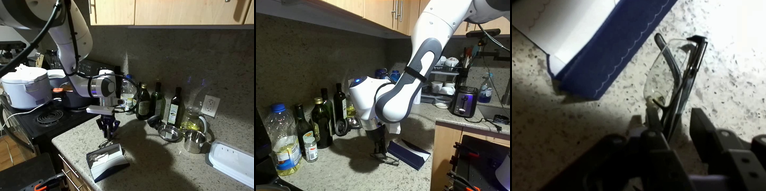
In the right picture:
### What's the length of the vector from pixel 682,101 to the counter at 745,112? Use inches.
Approx. 2.1 in

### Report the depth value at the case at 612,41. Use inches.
Approx. 6.3 in

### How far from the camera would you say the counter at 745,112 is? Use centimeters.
Approx. 19.9 cm

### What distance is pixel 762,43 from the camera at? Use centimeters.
Approx. 19.4 cm

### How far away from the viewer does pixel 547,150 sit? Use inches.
Approx. 8.5 in

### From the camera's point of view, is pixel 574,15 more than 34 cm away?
No

